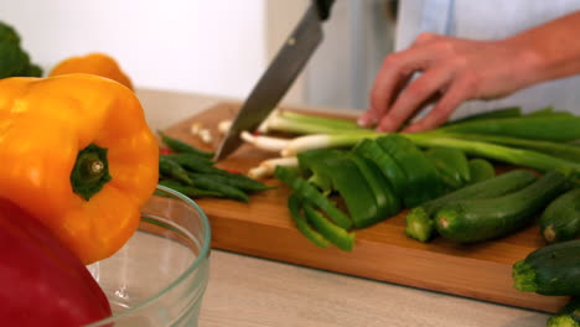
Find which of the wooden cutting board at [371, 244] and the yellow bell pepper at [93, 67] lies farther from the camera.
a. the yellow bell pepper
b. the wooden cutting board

a

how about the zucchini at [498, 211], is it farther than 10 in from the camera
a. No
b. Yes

b

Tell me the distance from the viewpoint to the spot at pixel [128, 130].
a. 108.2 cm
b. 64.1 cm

b

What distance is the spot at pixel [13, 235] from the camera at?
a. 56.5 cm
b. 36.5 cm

a

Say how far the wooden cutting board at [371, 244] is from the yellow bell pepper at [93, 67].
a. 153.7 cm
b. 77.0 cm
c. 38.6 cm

c

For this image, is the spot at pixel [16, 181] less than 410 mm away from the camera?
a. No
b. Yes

a

